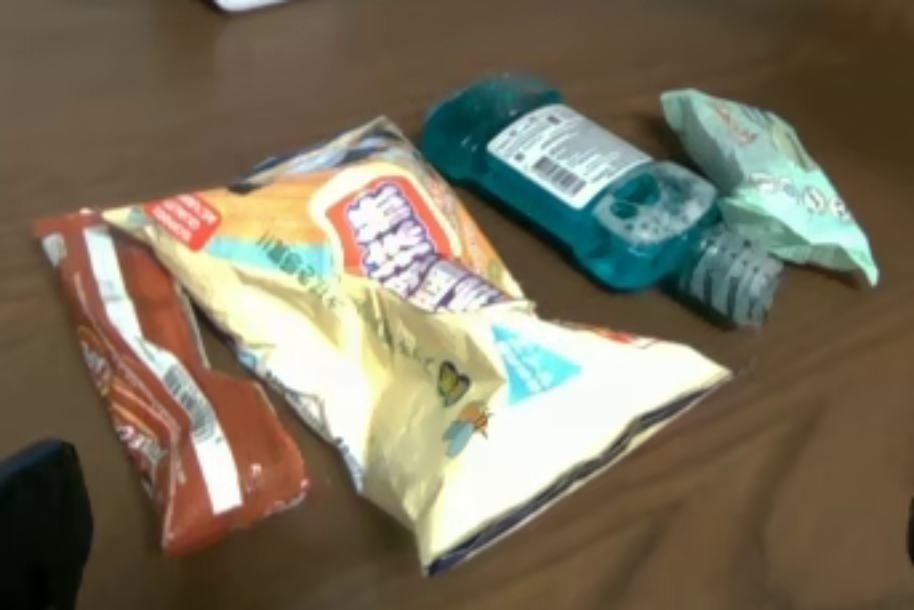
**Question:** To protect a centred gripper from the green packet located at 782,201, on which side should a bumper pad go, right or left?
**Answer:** Right.

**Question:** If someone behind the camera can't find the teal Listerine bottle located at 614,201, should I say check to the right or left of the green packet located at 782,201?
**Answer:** Left.

